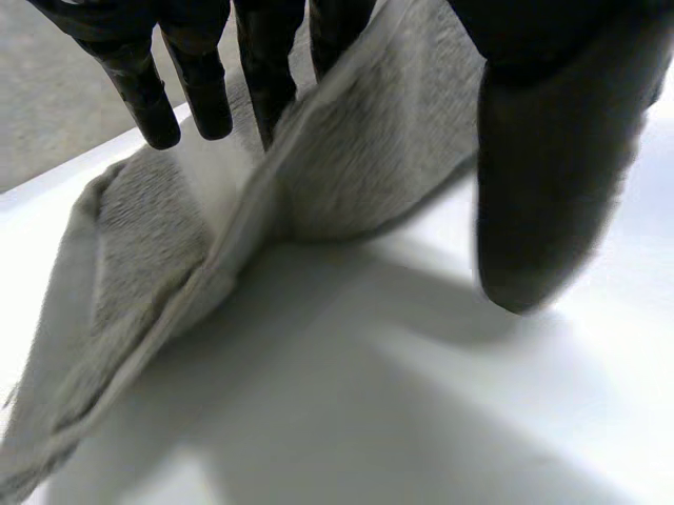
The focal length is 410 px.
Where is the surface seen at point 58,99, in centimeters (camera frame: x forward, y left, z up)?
(55.3, 37.8, 21.2)

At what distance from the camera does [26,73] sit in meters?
0.53

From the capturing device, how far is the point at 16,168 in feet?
1.79

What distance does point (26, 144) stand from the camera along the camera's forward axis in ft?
1.79

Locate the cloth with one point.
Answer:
(369,147)

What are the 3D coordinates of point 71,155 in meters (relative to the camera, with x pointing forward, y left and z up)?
(0.578, 0.377, 0.143)

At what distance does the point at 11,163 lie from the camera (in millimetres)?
543

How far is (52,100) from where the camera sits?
0.55 metres

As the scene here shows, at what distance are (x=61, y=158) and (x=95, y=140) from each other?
5.1cm

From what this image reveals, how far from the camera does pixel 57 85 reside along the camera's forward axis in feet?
1.80

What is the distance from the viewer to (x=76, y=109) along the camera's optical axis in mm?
569

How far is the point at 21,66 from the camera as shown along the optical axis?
0.52 m

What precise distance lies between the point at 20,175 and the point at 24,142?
0.04m
